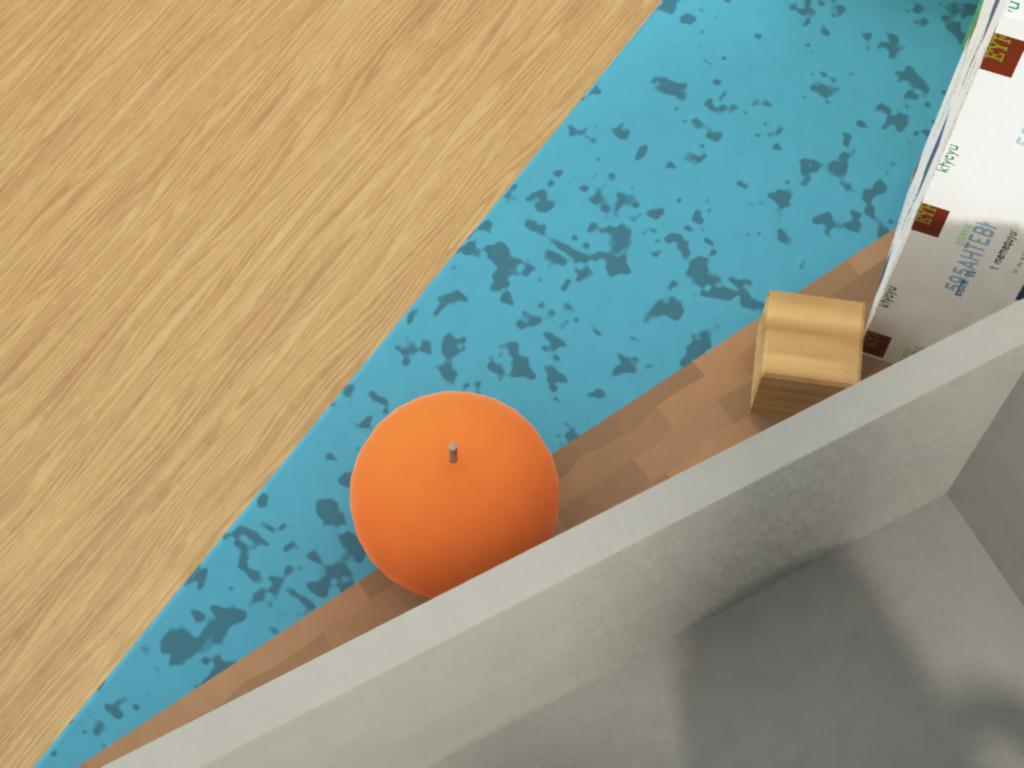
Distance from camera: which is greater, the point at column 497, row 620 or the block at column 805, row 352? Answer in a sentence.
It's the block at column 805, row 352.
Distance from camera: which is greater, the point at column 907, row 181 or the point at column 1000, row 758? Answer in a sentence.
It's the point at column 907, row 181.
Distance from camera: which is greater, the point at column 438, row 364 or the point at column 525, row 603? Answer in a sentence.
It's the point at column 438, row 364.
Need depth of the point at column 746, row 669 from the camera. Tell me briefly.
0.555 m.
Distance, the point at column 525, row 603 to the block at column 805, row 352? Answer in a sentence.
I'd say 0.165 m.
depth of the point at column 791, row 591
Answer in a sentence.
Its depth is about 0.566 m.
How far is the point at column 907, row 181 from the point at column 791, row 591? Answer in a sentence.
The distance is about 0.158 m.
